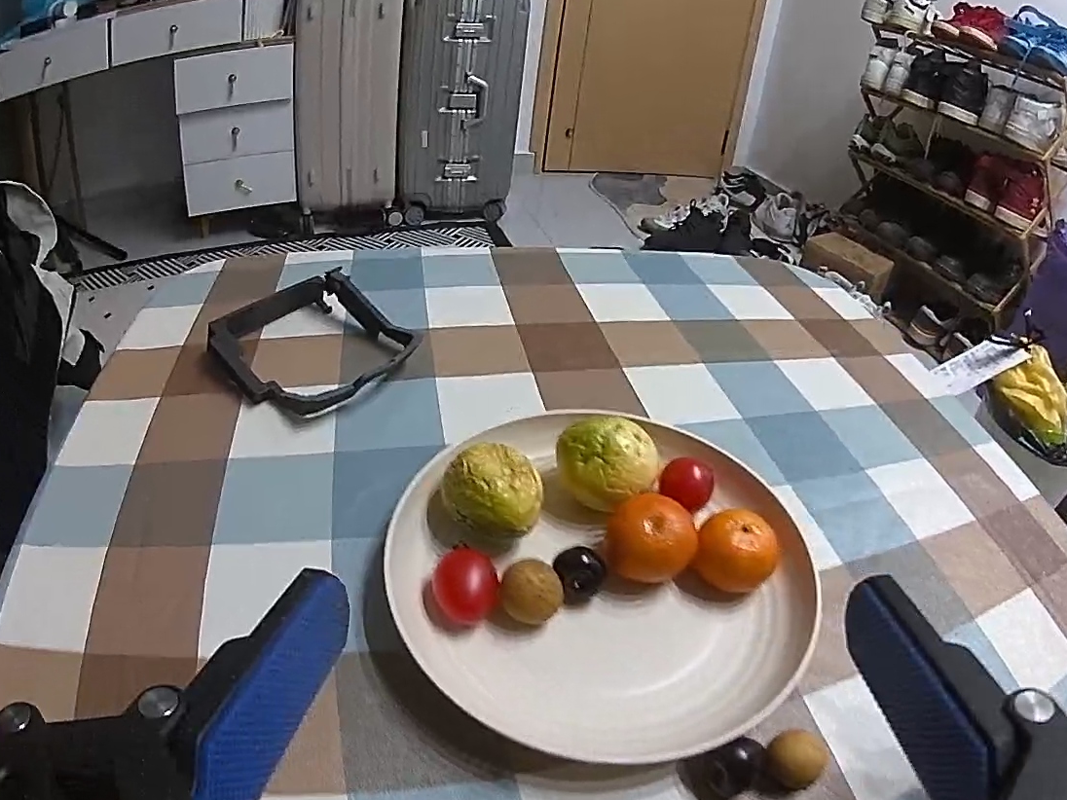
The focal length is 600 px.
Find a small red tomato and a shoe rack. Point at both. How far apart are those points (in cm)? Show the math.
Small red tomato: pixel (463, 584), depth: about 23.5 cm
Shoe rack: pixel (1058, 158), depth: about 111.9 cm
Offset in the image plane: about 144.9 cm
Depth offset = 111.9 - 23.5 = 88.4 cm
Distance = sqrt(offset in the image plane^2 + depth offset^2) = sqrt(144.9^2 + 88.4^2) = 169.7 cm
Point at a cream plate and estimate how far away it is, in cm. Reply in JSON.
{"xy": [669, 672], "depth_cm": 24.0}
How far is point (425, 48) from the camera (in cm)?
137.7
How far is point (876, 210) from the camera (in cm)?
166.4
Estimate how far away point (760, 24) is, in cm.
215.6
